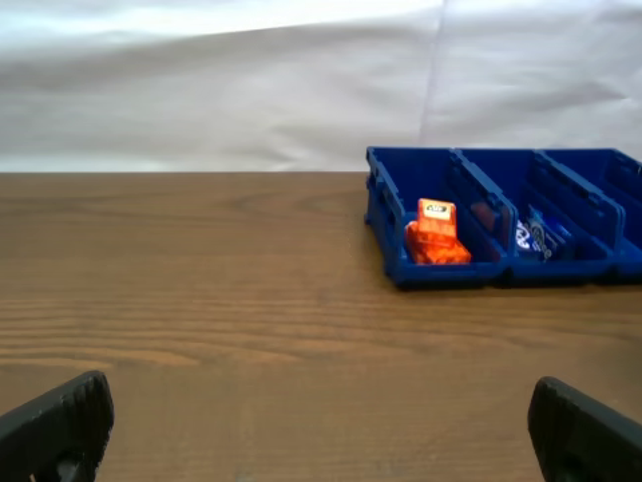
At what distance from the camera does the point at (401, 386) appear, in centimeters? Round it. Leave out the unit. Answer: 30
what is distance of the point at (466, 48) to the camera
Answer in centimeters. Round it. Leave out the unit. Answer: 55
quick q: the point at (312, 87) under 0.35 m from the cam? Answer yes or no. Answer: No
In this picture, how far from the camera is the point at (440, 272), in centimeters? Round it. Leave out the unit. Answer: 37
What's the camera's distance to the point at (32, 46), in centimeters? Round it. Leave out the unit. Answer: 51
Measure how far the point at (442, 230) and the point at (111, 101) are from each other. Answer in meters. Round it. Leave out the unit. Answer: 0.44
